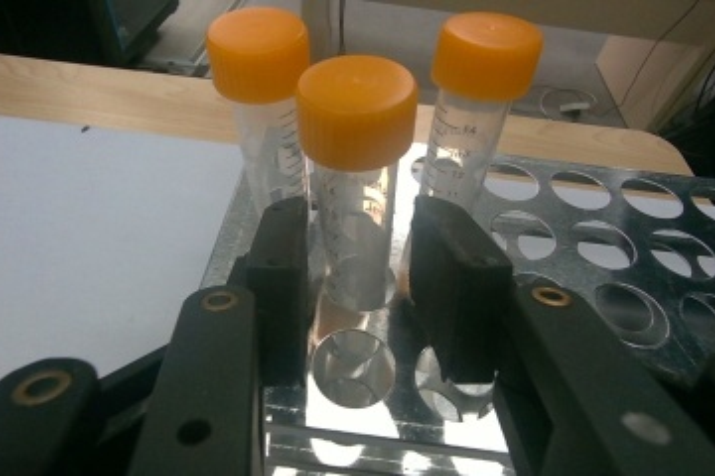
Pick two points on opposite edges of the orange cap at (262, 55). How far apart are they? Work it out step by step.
Actual span ≈ 2.0 cm
Edge pixels: (209, 55), (308, 55)
Span in pixels = 308 - 209 = 99 px
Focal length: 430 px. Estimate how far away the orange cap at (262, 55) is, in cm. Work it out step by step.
Distance = focal length × actual span / span in pixels = 430 × 2.0 / 99 = 8.7 cm
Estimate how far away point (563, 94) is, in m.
1.64
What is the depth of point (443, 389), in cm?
9.5
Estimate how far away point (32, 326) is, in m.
0.18
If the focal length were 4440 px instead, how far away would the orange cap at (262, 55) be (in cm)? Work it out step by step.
Distance = focal length × actual span / span in pixels = 4440 × 2.0 / 99 = 89.7 cm
